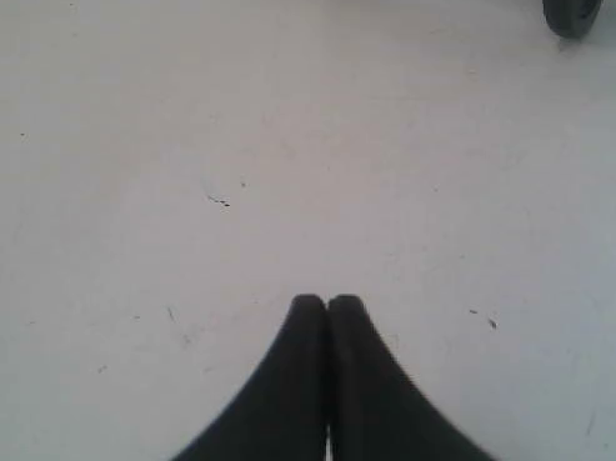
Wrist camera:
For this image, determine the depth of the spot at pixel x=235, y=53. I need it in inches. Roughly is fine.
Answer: 17 inches
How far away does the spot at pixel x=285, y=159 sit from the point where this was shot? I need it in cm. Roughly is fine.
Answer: 34 centimeters
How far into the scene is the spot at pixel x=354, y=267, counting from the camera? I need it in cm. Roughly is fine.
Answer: 29 centimeters
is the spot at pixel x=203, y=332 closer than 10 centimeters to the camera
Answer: nope
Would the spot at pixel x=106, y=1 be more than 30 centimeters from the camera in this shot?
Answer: yep
